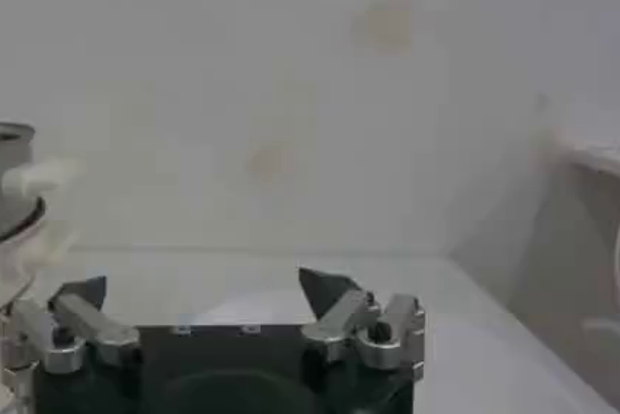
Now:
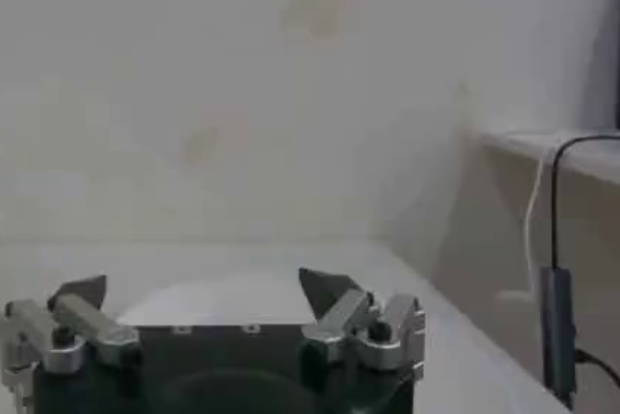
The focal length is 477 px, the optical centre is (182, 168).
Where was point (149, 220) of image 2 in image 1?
[211, 232]
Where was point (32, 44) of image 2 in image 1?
[103, 61]
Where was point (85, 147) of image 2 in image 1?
[150, 160]
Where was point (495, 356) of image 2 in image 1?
[579, 394]
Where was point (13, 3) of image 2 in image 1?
[86, 23]
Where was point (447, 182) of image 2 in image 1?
[525, 201]
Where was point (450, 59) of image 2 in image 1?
[531, 71]
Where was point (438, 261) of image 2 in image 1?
[514, 284]
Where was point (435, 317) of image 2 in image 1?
[510, 346]
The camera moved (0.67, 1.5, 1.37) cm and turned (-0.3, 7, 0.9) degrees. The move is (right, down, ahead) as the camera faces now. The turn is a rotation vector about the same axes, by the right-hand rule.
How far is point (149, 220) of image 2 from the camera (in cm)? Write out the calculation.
Match in image 1: (211, 232)
Lens distortion: small
With the camera's turn undone = (211, 232) rotated by (0.3, -7, -0.9) degrees = (154, 229)
Shift in y = 229 - 220 = 9 px, too small to triangulate
Depth ≈ 69.1 cm
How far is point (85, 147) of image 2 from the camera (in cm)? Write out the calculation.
Match in image 1: (150, 160)
Lens distortion: small
With the camera's turn undone = (150, 160) rotated by (0.3, -7, -0.9) degrees = (91, 158)
Shift in y = 158 - 147 = 11 px
Pixels from centre = 158 - 168 = -10 px
Depth = (focal length × move down - pixels from centre × move ahead) / shift = (477 × 1.5 - (-10) × 1.37) / 11 = (715.5 - (-13.7)) / 11 = 729.2 / 11 = 66.3 cm
